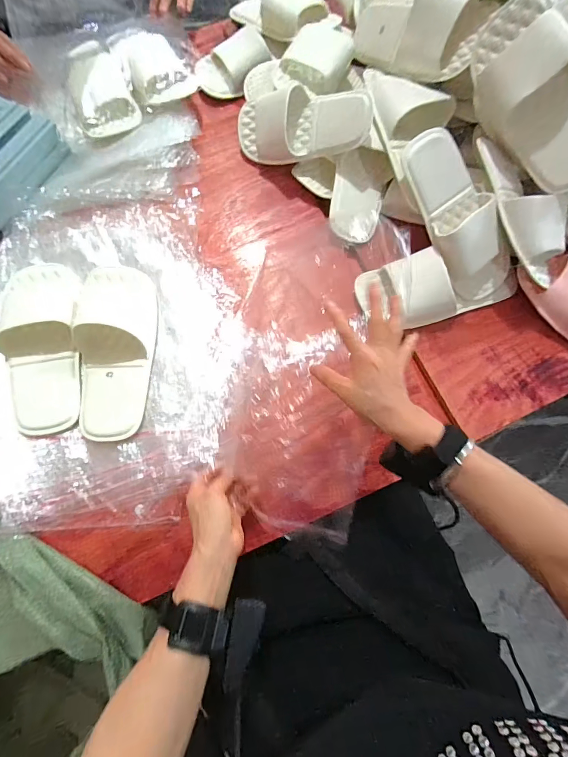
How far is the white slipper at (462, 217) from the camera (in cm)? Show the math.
Edge pixels: (429, 130), (494, 303)
Real size across the view ~ 25.5 cm
Apparent size = sqrt((494 - 429)**2 + (303 - 130)**2) = 185 px
Focal length ~ 360 px
Distance from the camera = focal length * real size / apparent size = 360 * 25.5 / 185 = 49.6 cm
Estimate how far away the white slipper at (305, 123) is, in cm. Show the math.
Edge pixels: (238, 133), (372, 107)
Real size across the view ~ 21.0 cm
Apparent size = sqrt((372 - 238)**2 + (133 - 107)**2) = 136 px
Distance from the camera = focal length * real size / apparent size = 360 * 21.0 / 136 = 55.6 cm
